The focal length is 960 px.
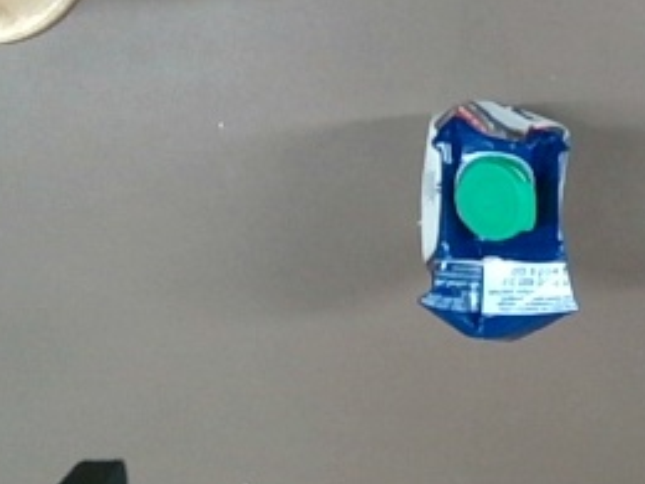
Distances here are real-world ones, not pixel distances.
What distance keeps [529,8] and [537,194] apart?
204mm

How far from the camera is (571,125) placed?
1.806 ft

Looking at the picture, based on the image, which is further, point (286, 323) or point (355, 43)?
point (286, 323)

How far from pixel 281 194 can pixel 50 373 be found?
0.599 feet

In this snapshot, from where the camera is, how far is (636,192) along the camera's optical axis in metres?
0.55

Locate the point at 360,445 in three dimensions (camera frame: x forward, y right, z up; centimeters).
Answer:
(61.0, 2.6, -12.5)

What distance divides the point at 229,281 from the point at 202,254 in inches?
0.91

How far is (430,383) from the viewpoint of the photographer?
0.59 meters

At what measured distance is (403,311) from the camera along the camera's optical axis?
0.59m

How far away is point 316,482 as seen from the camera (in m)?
0.62

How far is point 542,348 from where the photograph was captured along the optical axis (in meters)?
0.58

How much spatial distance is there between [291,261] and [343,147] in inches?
3.01

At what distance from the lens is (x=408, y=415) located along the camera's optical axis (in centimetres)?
60.2

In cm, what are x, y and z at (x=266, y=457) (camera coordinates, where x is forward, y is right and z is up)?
(62.1, -3.2, -13.2)

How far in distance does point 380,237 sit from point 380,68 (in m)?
0.10

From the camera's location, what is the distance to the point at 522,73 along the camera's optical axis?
549 millimetres

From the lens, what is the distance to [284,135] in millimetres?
578

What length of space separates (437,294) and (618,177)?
0.23 metres

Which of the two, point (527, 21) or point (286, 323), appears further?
point (286, 323)

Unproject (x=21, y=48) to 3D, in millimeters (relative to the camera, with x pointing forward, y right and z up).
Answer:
(591, -175, 115)
